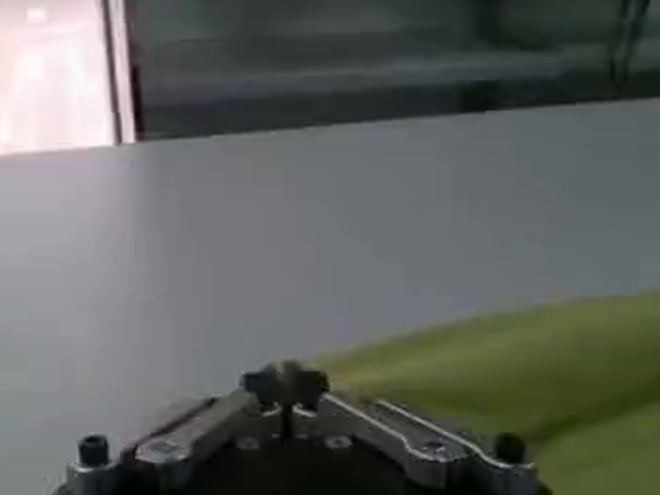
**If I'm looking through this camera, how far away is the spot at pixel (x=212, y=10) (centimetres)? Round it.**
141 centimetres

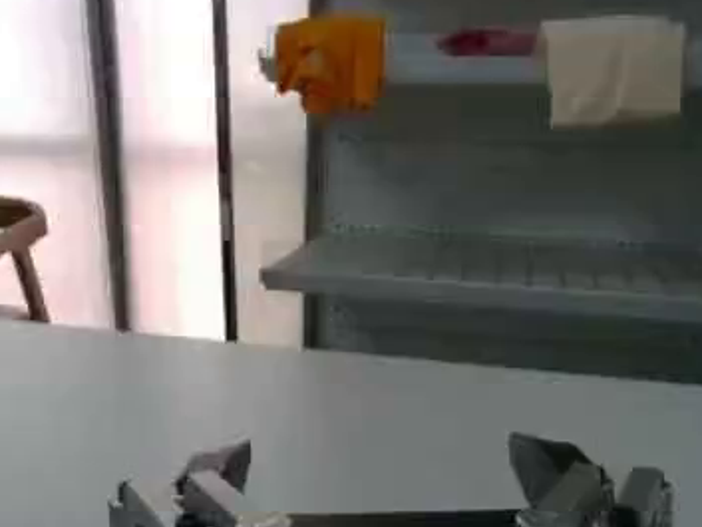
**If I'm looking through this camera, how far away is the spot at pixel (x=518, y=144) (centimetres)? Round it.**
142 centimetres

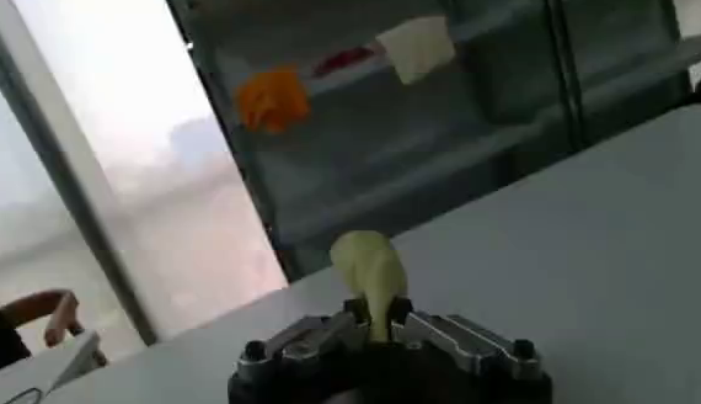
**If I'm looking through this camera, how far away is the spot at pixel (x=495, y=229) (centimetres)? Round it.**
56 centimetres

